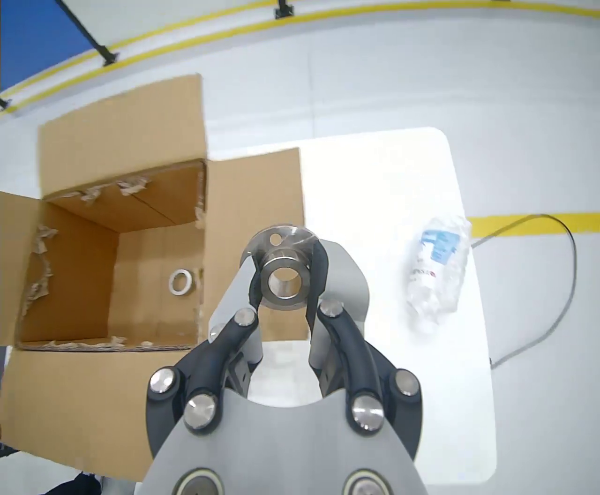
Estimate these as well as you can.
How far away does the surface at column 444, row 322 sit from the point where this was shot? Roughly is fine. 14 in
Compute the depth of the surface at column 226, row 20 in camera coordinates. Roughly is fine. 62 in
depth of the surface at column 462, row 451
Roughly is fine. 12 in
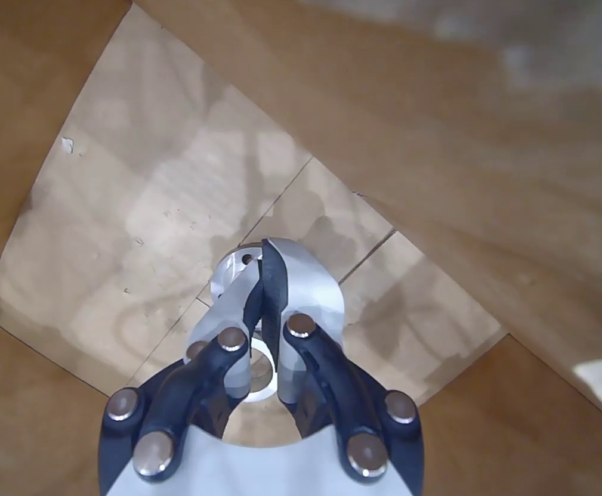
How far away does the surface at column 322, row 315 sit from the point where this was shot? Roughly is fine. 4 in
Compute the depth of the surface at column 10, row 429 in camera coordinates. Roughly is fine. 6 in
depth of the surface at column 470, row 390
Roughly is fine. 7 in
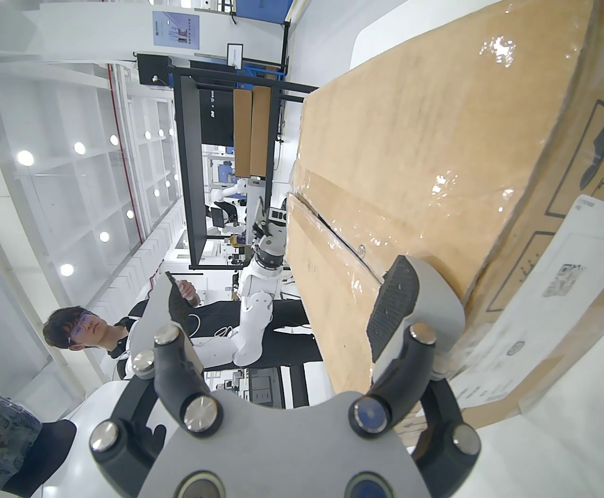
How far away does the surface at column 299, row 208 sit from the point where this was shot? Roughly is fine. 13 in
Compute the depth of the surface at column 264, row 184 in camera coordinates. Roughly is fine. 38 in
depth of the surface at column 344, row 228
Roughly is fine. 7 in
